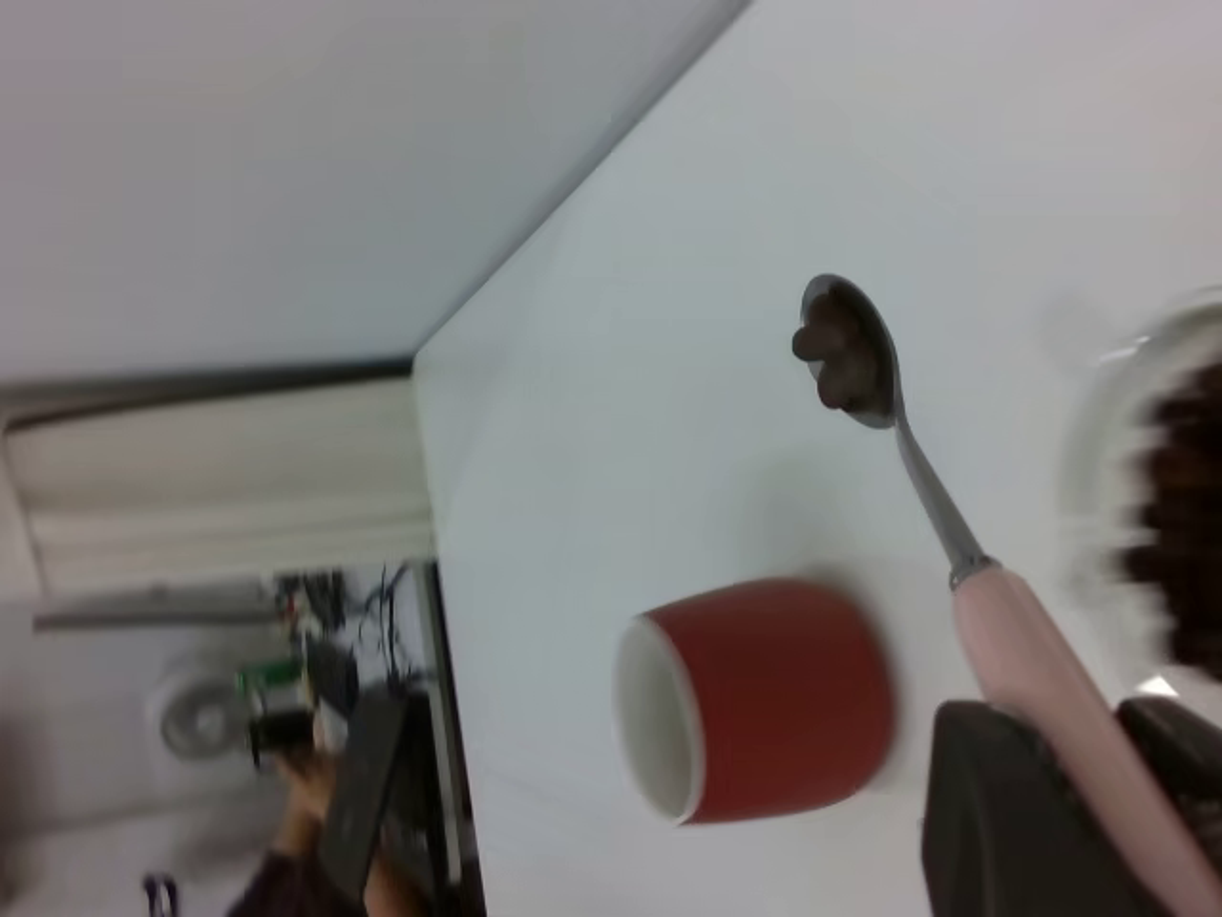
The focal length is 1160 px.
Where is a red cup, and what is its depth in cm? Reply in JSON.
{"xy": [755, 698], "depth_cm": 41.3}
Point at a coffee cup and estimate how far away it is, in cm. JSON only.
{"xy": [793, 698], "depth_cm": 41.9}
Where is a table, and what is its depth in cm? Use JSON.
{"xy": [764, 211], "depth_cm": 48.1}
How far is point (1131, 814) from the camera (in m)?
0.113
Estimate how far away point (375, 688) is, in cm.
162.1
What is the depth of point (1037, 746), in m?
0.110
